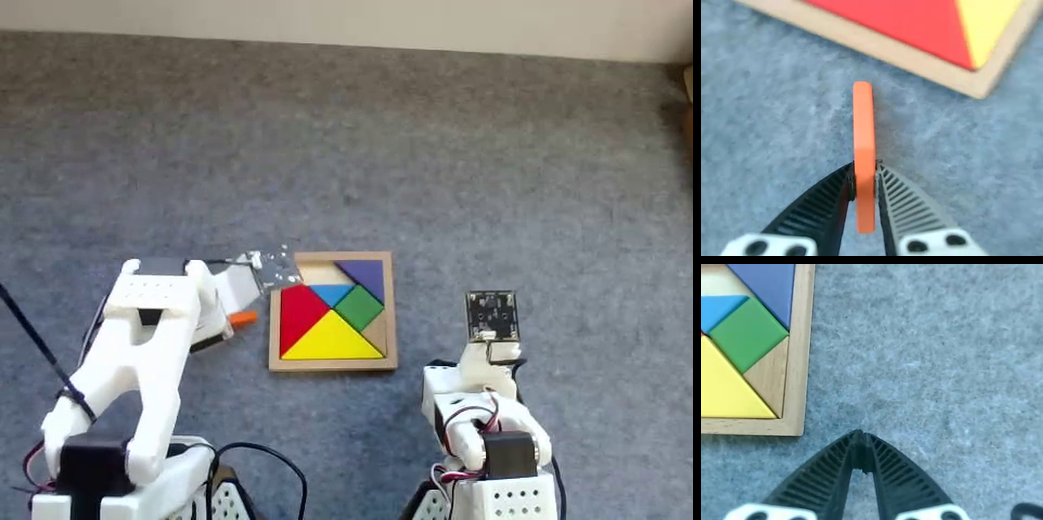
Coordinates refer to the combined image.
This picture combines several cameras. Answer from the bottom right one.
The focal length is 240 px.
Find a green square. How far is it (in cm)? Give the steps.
Position in the image: (749, 333)
Edges: (724, 353), (770, 314)
Apparent span = sqrt((770 - 724)^2 + (353 - 314)^2) = 60 px
True span: about 3.5 cm
Distance from the camera = focal length * true span / apparent span = 240 * 3.5 / 60 = 14.0 cm
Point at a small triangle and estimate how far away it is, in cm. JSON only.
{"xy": [767, 379], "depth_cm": 13.8}
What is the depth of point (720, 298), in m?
0.147
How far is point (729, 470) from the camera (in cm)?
13.8
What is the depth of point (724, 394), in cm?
13.6
